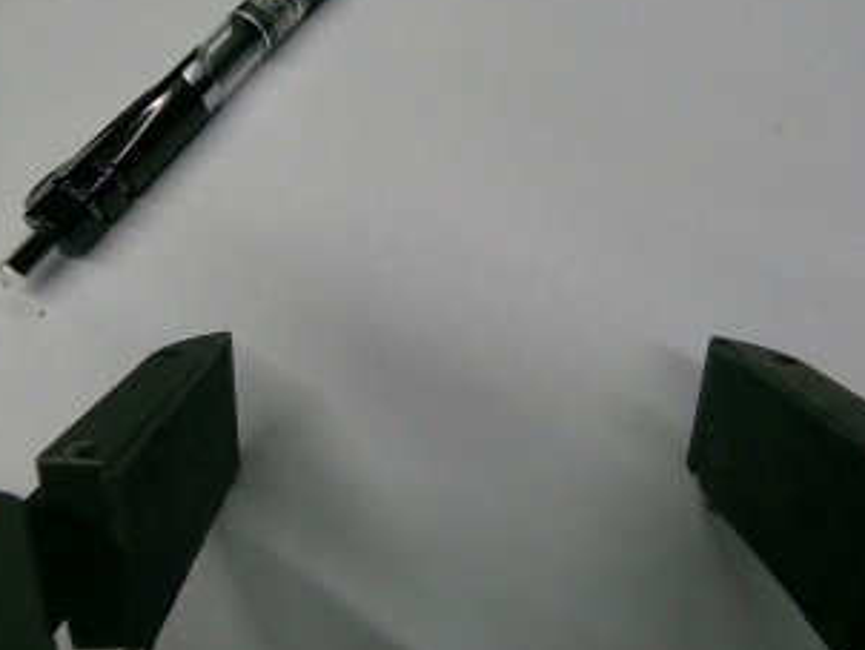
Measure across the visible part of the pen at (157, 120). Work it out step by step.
Actual size ≈ 1.3 cm
Edge pixels: (138, 101), (182, 145)
Apparent size = sqrt((182 - 138)^2 + (145 - 101)^2) = 62 px
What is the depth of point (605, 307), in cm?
11.7
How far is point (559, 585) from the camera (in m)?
0.094
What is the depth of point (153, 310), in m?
0.117
